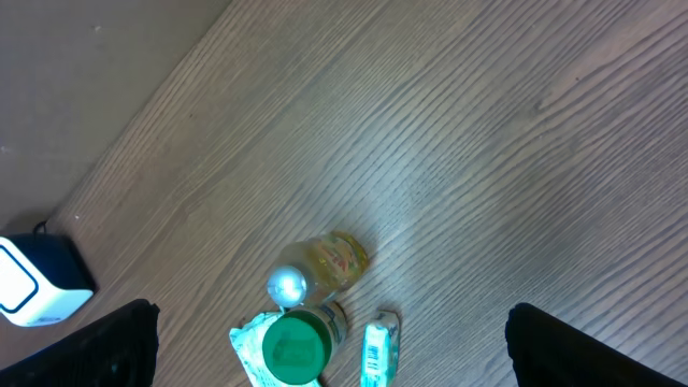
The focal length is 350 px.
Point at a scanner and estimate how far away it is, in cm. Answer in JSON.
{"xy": [31, 282], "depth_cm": 45.4}
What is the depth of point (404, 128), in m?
0.40
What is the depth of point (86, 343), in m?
0.07
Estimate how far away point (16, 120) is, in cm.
40.0
